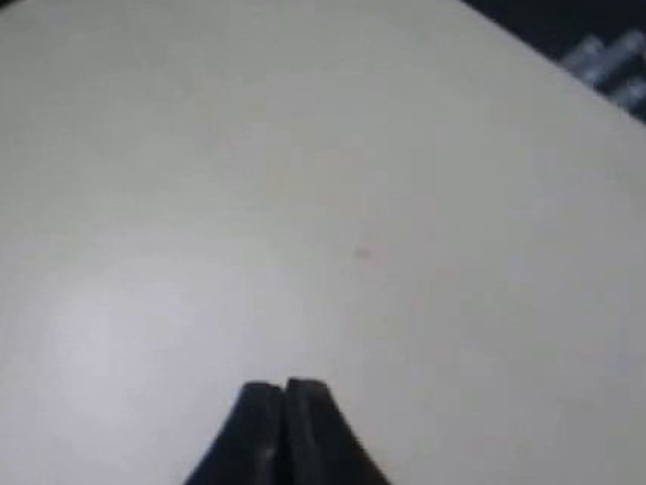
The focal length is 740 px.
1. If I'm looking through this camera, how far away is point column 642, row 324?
Approximately 0.425 meters.
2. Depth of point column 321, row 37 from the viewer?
Approximately 0.595 meters.
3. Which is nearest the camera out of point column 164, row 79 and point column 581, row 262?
Point column 581, row 262.
